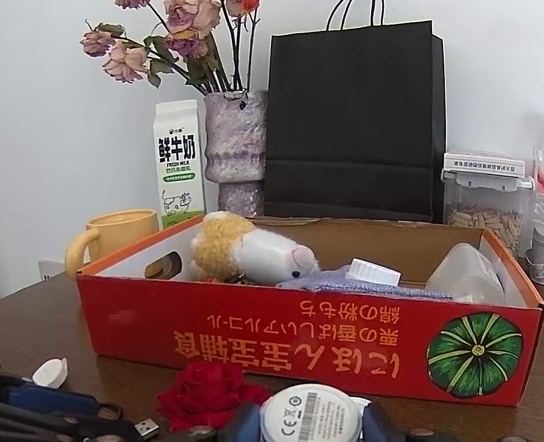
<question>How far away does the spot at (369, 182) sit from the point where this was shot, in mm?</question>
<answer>571 mm</answer>
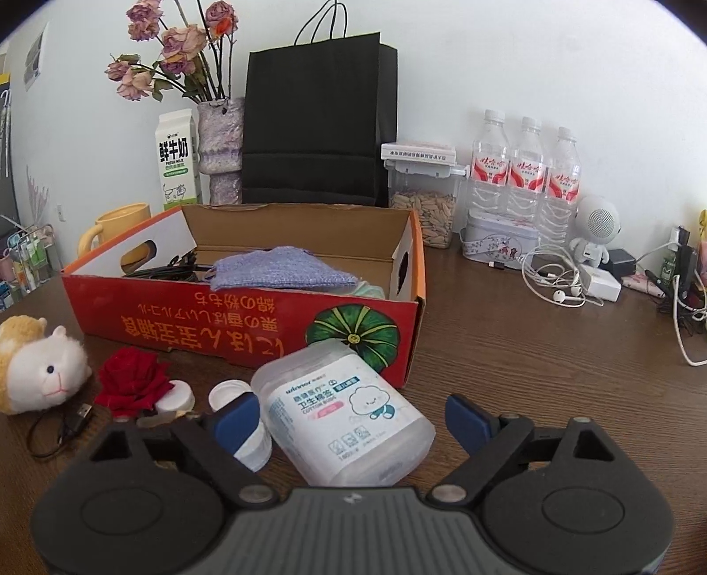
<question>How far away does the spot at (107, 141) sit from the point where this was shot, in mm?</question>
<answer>752 mm</answer>
